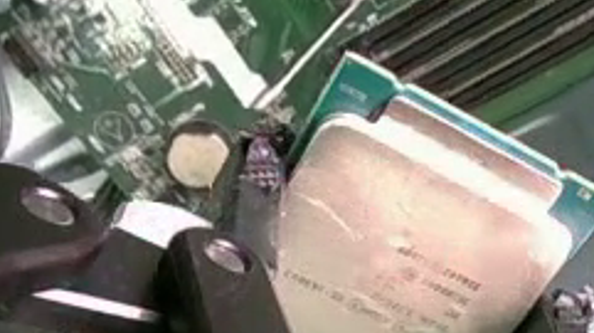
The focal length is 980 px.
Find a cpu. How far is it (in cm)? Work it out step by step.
Pixel: (437, 270)
Opposite edges: (283, 185), (520, 317)
Size in pixels = √((520 − 283)² + (317 − 185)²) = 271 px
Physical size ≈ 4.3 cm
Distance = focal length × physical size / size in pixels = 980 × 4.3 / 271 = 15.5 cm
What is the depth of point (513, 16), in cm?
27.9
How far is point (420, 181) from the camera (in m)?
0.141
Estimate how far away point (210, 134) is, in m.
0.298
